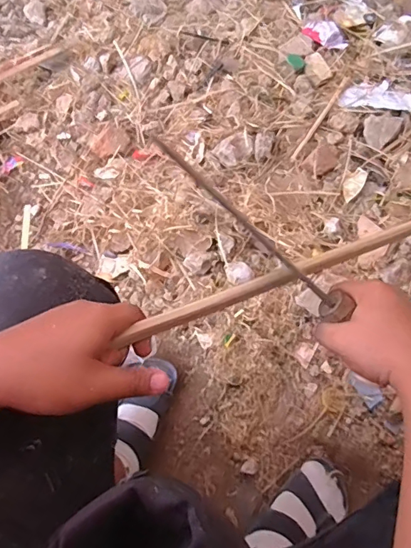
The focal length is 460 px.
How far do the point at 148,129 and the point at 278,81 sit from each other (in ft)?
1.035

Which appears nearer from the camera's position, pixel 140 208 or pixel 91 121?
pixel 140 208

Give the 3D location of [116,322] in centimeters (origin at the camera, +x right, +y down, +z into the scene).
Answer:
(-7.0, 3.7, 37.0)

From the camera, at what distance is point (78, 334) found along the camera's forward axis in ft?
1.136

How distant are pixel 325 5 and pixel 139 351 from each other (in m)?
1.054

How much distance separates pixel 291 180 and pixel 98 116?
1.456 ft

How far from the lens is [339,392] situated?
76.6 centimetres

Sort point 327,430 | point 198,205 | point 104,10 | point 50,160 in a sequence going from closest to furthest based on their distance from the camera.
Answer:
point 327,430, point 198,205, point 50,160, point 104,10

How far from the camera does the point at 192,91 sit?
99.1cm

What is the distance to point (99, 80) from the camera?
102.1 centimetres

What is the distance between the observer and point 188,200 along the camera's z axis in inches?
34.39

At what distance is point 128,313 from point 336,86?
0.824 m

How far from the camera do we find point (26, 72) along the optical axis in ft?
3.375

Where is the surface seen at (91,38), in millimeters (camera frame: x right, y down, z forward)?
(-270, -560, 1064)

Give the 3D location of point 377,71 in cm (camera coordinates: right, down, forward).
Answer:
(39.9, -47.0, 100.7)

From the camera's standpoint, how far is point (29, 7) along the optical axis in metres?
1.089

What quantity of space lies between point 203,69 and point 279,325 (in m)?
0.609

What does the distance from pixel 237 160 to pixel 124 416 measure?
51.7 centimetres

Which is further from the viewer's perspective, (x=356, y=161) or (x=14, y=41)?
(x=14, y=41)

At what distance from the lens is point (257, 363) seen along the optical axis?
786 millimetres

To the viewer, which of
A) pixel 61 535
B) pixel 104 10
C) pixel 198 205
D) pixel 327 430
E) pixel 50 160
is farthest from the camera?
pixel 104 10

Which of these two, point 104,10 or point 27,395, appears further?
point 104,10

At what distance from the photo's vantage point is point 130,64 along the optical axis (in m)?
1.030
